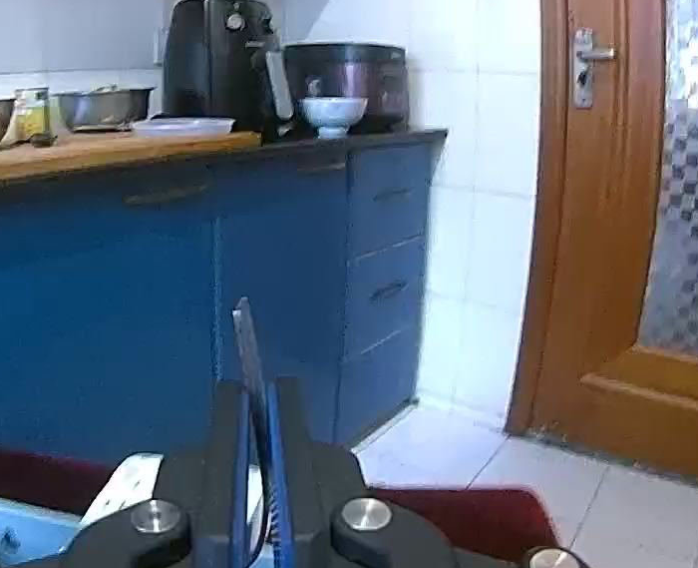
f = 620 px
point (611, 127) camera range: 1.3 m
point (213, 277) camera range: 1.0 m
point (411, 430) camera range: 1.7 m
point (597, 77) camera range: 1.3 m
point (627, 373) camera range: 1.4 m
